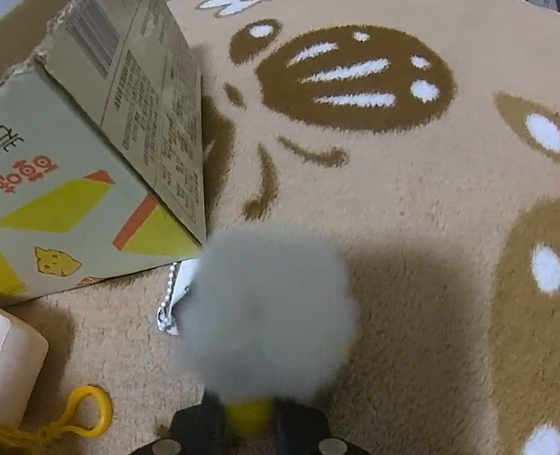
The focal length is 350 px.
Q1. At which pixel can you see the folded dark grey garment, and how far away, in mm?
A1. Not found.

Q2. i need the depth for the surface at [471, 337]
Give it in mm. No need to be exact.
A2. About 114 mm.

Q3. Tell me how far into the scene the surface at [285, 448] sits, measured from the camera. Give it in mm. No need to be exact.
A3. About 72 mm.

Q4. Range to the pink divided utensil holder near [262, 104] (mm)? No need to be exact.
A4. No pink divided utensil holder in this image.

